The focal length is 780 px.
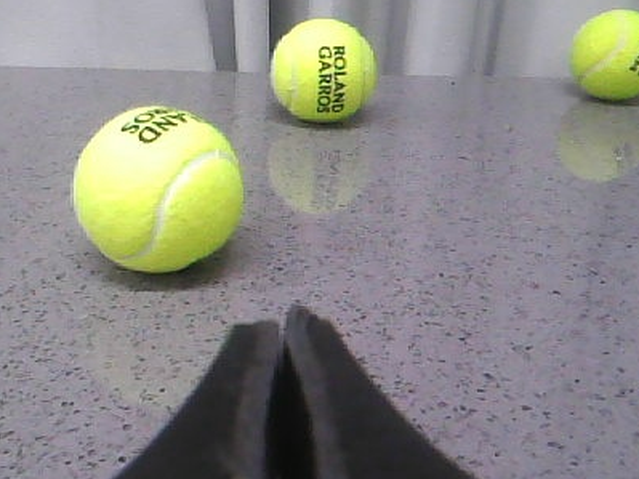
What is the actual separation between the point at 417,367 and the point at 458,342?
2.4 cm

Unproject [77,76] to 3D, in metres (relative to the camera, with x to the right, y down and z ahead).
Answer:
(-0.188, -0.127, 0.598)

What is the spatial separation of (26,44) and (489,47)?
0.39m

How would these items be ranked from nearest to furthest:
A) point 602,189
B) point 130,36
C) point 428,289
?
point 428,289 < point 602,189 < point 130,36

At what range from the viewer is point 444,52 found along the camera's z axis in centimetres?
64.3

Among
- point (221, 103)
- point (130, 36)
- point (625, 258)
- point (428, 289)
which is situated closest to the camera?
point (428, 289)

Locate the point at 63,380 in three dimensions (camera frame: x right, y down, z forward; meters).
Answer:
(-0.084, 0.046, 0.257)

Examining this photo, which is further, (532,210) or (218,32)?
(218,32)

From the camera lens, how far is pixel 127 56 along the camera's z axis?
0.62 metres

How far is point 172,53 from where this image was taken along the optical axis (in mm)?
621

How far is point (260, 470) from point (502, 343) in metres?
0.22

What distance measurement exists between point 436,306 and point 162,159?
4.73 inches

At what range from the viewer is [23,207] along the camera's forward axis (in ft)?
1.24

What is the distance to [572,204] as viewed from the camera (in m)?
0.41

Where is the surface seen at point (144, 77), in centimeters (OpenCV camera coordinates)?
(-13.7, -12.7, 60.6)

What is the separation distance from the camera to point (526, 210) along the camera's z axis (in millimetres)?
400

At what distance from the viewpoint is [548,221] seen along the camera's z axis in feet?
1.28

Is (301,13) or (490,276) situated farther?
(301,13)

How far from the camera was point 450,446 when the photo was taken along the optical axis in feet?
0.79

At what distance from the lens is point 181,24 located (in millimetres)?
611

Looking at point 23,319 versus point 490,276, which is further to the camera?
point 490,276

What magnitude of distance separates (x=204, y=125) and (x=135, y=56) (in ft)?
1.13

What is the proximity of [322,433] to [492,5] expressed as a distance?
630 mm
